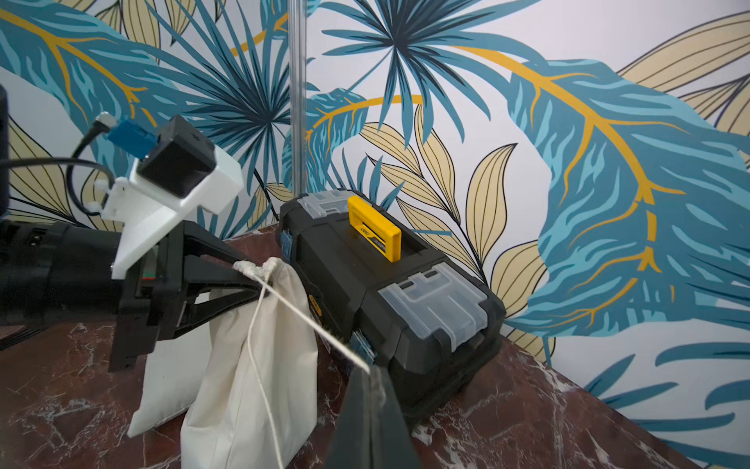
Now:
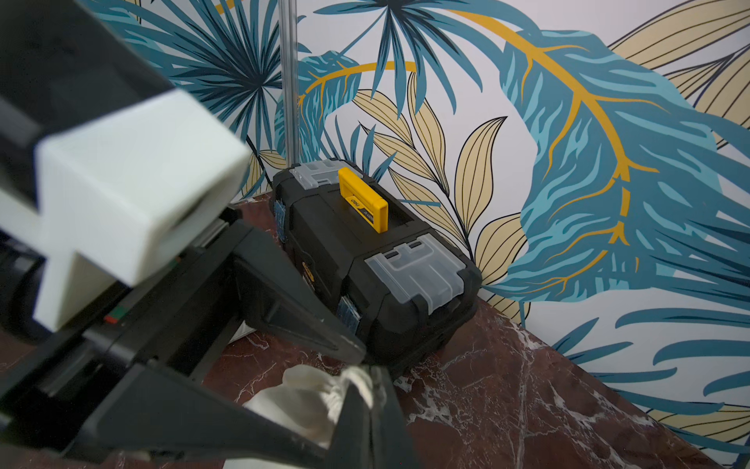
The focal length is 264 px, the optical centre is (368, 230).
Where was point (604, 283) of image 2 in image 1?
[638, 315]
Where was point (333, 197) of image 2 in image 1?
[342, 226]
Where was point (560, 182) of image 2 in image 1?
[578, 207]
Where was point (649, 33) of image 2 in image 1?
[658, 59]
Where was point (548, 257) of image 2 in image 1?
[572, 287]
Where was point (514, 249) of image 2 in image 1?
[533, 279]
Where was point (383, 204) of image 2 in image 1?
[396, 231]
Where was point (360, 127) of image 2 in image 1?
[367, 158]
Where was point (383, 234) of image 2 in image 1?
[395, 263]
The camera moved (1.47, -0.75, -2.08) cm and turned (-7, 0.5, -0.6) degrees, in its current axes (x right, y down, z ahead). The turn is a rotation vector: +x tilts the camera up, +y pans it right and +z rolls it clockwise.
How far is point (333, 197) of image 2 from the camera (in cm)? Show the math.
Match in image 1: (342, 226)
Lens distortion: small
Corrected for the turn = (342, 226) rotated by (7, -0.5, 0.6) degrees = (340, 193)
Shift in x = 340 − 333 = 7 px, too small to triangulate
Estimated depth ≈ 48.1 cm
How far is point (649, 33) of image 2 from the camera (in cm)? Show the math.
Match in image 1: (658, 59)
Lens distortion: small, but non-square pixels can throw off triangulation
Estimated depth ≈ 32.6 cm
